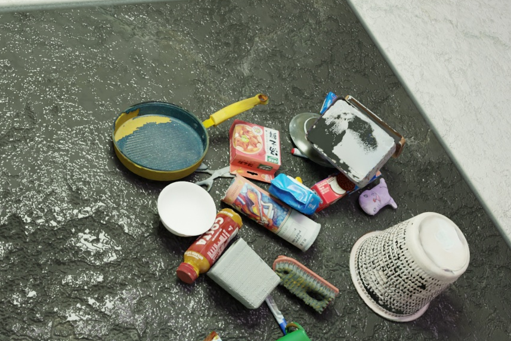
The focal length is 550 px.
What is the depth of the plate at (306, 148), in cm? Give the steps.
Opposite edges: (306, 112), (322, 166)
Actual size ≈ 13.9 cm
Size in the image = √((322 − 306)² + (166 − 112)²) = 56 px
Depth = focal length × actual size / size in the image = 550 × 13.9 / 56 = 136.5 cm
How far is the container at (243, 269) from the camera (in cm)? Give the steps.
Opposite edges: (222, 254), (269, 295)
Actual size ≈ 12.1 cm
Size in the image = √((269 − 222)² + (295 − 254)²) = 62 px
Depth = focal length × actual size / size in the image = 550 × 12.1 / 62 = 107.3 cm
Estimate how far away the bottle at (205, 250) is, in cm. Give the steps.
Opposite edges: (236, 213), (181, 280)
Actual size ≈ 17.4 cm
Size in the image = √((236 − 181)² + (280 − 213)²) = 87 px
Depth = focal length × actual size / size in the image = 550 × 17.4 / 87 = 110.0 cm
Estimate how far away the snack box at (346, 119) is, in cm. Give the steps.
Opposite edges: (313, 124), (379, 124)
Actual size ≈ 17.4 cm
Size in the image = 379 − 313 = 66 px
Depth = focal length × actual size / size in the image = 550 × 17.4 / 66 = 145.0 cm
